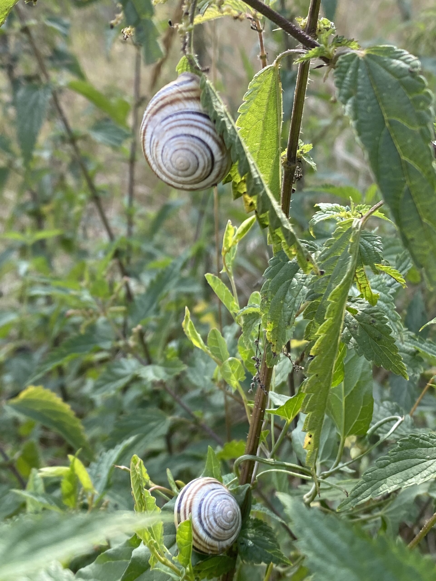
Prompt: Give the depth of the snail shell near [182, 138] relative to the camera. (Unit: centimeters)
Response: The snail shell near [182, 138] sits about 13.4 cm away.

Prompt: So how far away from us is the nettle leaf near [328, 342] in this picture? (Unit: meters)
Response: About 0.126 m.

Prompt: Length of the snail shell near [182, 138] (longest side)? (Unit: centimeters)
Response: Estimated 2.1 cm.

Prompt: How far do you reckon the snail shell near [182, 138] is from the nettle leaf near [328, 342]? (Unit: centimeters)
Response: Close to 4.7 cm.

